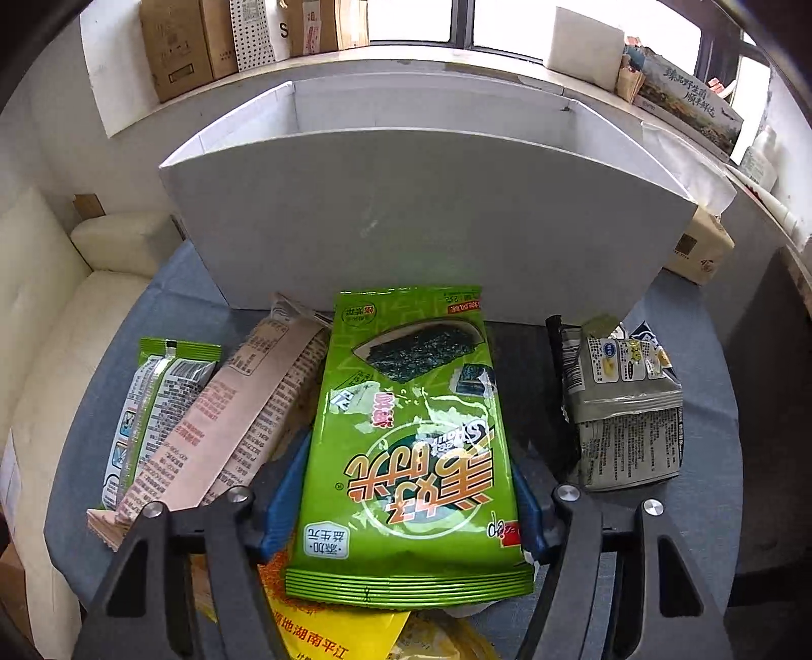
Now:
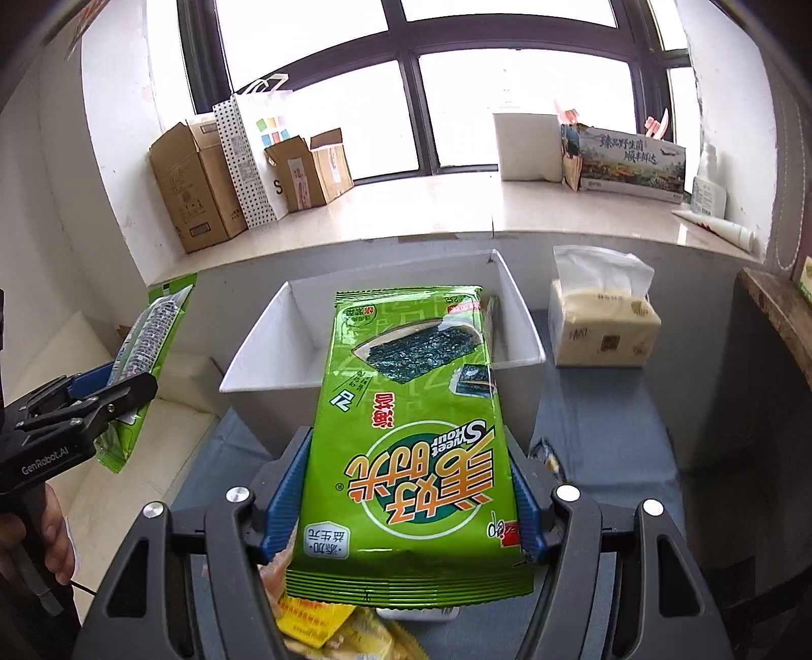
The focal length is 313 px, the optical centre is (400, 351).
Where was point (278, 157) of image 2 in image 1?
[291, 2]
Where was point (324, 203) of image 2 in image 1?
[335, 50]
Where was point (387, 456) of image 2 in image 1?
moved
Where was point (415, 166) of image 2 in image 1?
[445, 38]
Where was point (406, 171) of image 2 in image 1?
[433, 41]
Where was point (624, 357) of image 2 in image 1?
[690, 268]
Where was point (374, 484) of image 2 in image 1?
moved
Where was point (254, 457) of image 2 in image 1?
[204, 307]
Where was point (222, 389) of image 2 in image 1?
[163, 167]
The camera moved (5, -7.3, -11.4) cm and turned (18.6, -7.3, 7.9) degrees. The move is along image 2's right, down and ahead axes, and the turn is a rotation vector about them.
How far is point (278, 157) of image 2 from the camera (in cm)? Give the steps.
In image 1: (291, 2)
Lens distortion: too large to triangulate
Estimated depth ~ 66.4 cm
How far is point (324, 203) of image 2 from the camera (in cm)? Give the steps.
In image 1: (335, 50)
Lens distortion: too large to triangulate
Estimated depth ~ 74.6 cm
